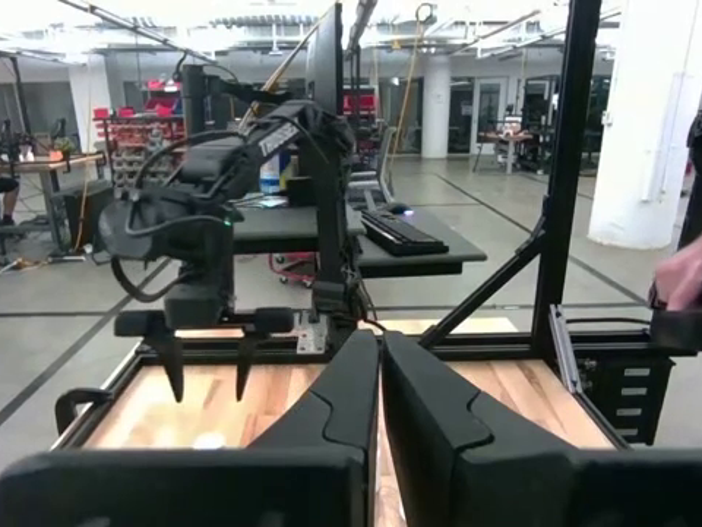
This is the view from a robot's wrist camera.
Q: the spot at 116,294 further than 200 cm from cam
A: yes
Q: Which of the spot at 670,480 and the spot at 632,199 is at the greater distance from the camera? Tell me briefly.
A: The spot at 632,199, by depth.
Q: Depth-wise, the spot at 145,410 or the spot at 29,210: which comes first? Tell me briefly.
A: The nearer one is the spot at 145,410.
